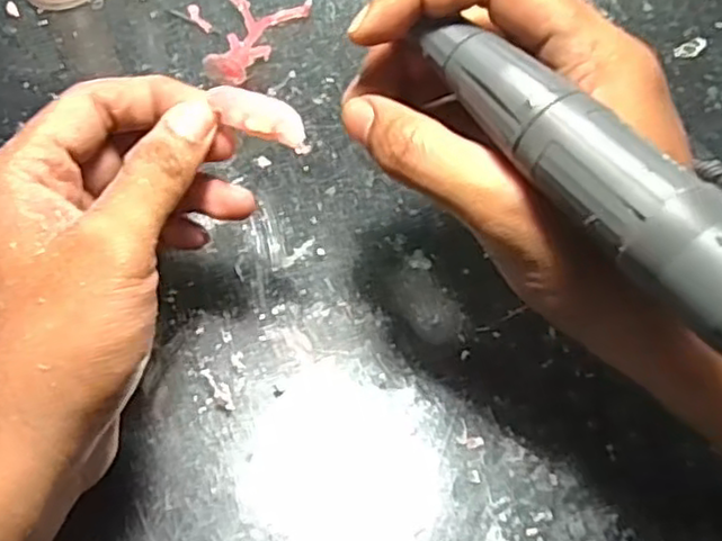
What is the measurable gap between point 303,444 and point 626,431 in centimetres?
11.4

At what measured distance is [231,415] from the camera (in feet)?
0.92

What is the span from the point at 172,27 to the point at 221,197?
18.1 cm

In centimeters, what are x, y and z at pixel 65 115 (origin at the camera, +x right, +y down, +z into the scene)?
(-9.7, -5.1, 23.4)

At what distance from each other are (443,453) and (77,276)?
5.76 inches

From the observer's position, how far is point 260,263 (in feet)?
1.04

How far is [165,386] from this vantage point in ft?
0.93

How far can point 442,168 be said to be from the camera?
224 mm

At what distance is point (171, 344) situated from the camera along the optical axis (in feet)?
0.96

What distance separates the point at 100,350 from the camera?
19.8 cm

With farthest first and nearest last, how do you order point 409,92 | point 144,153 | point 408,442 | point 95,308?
point 408,442 → point 409,92 → point 144,153 → point 95,308

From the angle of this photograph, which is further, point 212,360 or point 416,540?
point 212,360

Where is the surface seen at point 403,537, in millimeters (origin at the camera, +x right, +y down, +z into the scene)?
(12, 89, 262)

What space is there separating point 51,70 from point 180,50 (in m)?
0.07

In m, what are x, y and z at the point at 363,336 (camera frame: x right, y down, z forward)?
(-0.001, 0.025, 0.301)

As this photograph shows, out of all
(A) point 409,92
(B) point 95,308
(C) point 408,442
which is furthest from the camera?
(C) point 408,442

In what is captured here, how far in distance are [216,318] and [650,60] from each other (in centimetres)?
17.8

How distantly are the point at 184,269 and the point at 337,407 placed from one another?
0.285ft

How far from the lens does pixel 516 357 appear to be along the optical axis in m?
0.30

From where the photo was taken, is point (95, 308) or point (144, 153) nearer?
point (95, 308)

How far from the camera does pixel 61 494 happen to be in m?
0.21

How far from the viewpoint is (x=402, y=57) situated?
253 millimetres

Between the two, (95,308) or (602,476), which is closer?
(95,308)
